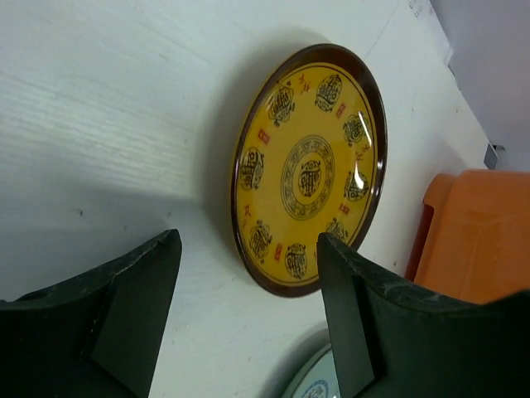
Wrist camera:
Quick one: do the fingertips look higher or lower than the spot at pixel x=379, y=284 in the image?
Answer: Higher
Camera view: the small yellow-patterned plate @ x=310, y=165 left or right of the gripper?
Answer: Right
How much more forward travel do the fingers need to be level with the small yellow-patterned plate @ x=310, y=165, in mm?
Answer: 67 mm
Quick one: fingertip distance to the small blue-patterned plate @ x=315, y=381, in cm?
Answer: 19 cm
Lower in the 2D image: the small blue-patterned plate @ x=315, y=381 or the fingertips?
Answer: The small blue-patterned plate @ x=315, y=381
